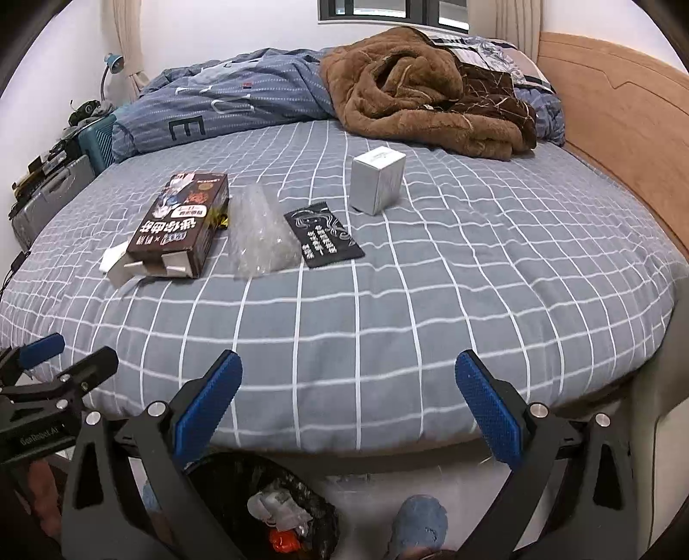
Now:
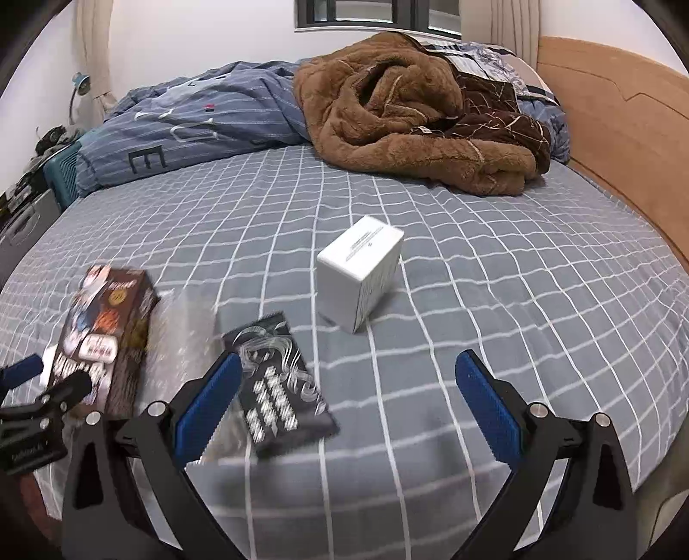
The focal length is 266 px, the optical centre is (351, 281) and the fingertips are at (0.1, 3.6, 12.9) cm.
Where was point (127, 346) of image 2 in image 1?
[211, 215]
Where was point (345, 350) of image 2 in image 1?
[368, 221]
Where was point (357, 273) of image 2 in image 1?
[376, 166]
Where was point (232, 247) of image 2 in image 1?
[282, 176]
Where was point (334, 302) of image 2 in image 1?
[360, 196]
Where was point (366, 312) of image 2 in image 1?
[381, 205]
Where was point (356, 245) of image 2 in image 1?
[375, 157]
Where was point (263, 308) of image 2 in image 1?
[311, 202]
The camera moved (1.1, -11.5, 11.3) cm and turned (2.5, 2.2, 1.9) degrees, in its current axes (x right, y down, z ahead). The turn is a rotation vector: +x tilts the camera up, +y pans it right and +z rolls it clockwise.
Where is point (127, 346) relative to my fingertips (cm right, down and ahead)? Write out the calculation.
Same point in image 1: (211, 215)
Lens distortion: too large to triangulate
Depth: about 15.7 cm
Right of the camera: about -18.6 cm
Down from the camera: about 5.5 cm
From the fingertips = (right, down, depth) - fingertips = (-18.6, 5.5, 15.7) - (0.1, 3.6, 12.9) = (-18.7, 1.9, 2.8) cm
Between the fingers? no
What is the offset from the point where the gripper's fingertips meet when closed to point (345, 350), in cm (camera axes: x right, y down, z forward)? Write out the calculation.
Same point in image 1: (368, 221)
Lens distortion: small
With the camera's turn undone = (368, 221) rotated by (-2.5, -2.2, -1.9) degrees = (356, 233)
Parallax in y = 233 - 350 = -117 px
Pixels from centre = 233 - 281 = -48 px
Depth = (focal length * move down - pixels from centre * move ahead) / parallax = (266 * (-11.5) - (-48) * 11.3) / (-117) = (-3059 - (-542.4)) / (-117) = -2516.6 / (-117) = 21.5 cm
Right of the camera: about -0.5 cm
Down from the camera: about 5.8 cm
From the fingertips = (right, down, depth) - fingertips = (-0.5, 5.8, 21.5) - (0.1, 3.6, 12.9) = (-0.6, 2.2, 8.6) cm
Between the fingers? no
